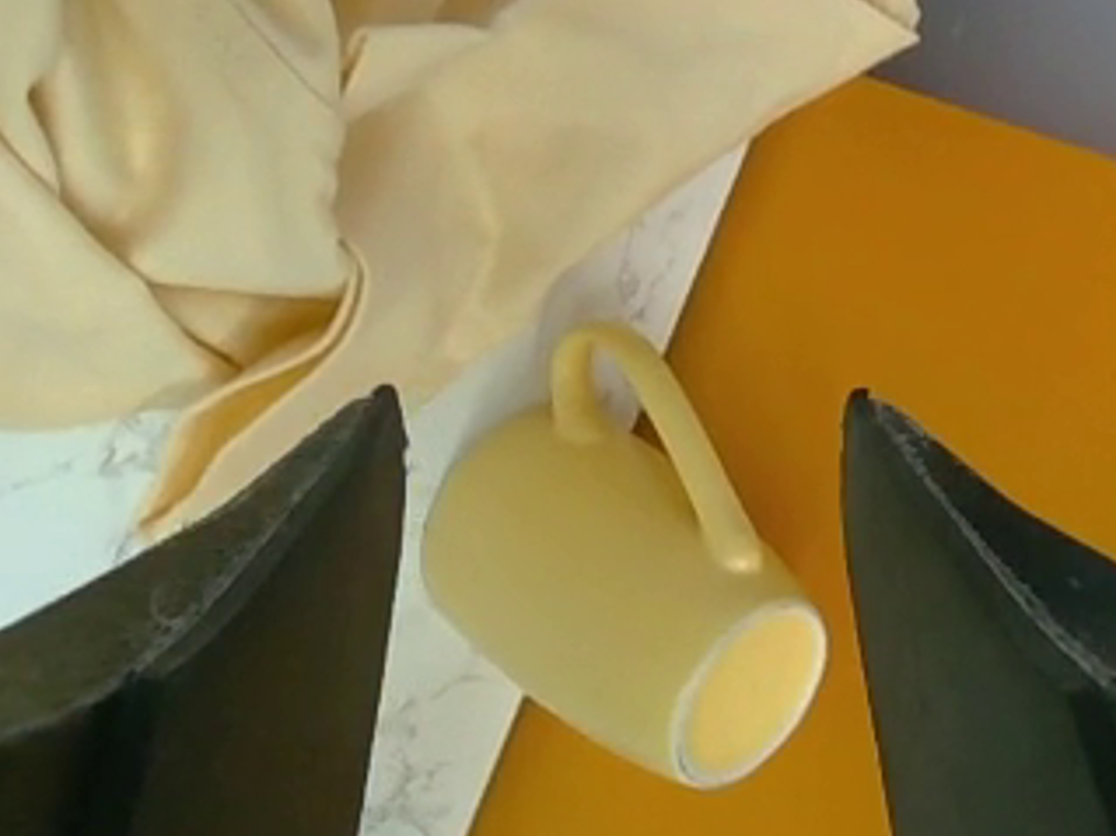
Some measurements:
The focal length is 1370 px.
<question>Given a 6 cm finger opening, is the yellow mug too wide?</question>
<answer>Yep</answer>
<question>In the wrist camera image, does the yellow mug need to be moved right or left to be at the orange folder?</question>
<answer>Right</answer>
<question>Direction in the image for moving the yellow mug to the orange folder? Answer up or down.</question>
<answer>Up</answer>
